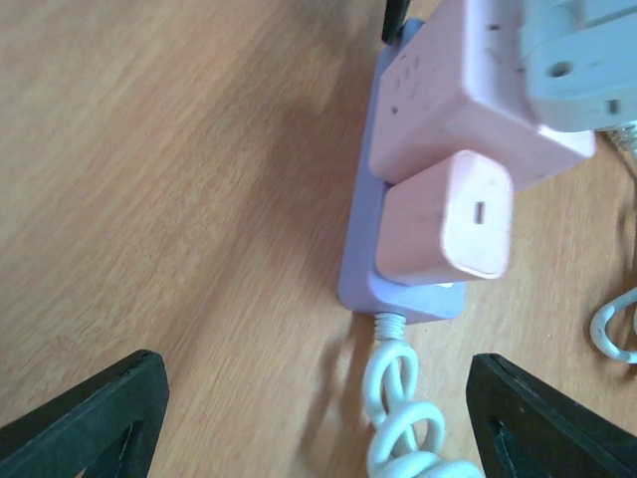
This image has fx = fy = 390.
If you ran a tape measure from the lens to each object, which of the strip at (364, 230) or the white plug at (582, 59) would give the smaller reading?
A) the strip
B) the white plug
B)
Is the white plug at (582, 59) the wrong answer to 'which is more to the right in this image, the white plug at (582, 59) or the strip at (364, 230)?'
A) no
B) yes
A)
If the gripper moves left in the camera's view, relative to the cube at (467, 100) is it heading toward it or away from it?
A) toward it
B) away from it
B)
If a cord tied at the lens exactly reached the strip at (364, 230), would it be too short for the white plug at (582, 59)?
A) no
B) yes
A)
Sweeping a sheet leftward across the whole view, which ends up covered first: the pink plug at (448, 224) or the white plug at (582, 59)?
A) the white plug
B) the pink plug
A)
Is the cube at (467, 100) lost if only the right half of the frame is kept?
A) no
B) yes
A)
